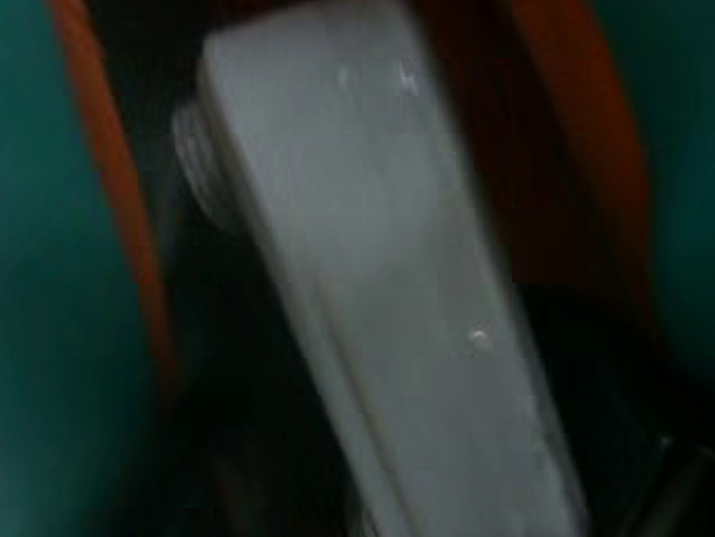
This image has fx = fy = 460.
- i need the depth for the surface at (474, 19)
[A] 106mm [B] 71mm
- B
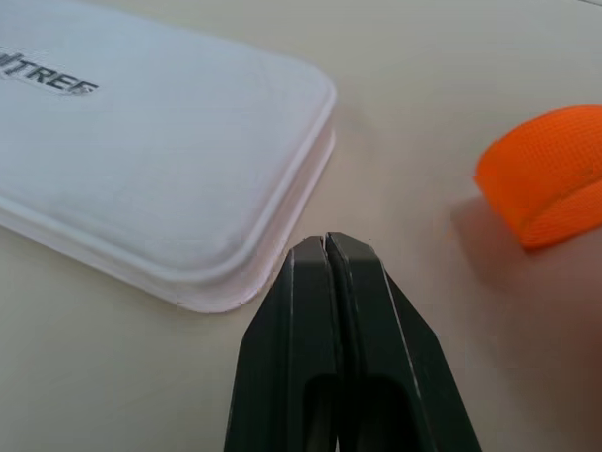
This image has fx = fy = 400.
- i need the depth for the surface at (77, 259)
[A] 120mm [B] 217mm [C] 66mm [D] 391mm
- A
